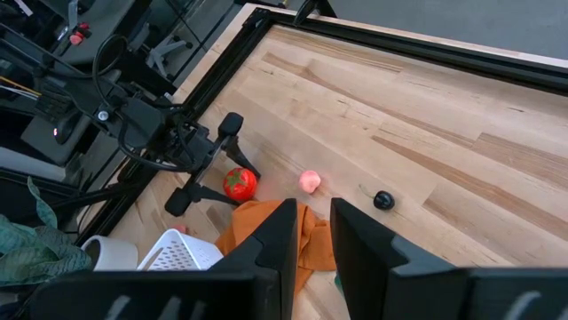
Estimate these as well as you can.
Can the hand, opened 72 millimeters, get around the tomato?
Yes.

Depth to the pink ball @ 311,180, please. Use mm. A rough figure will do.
417 millimeters.

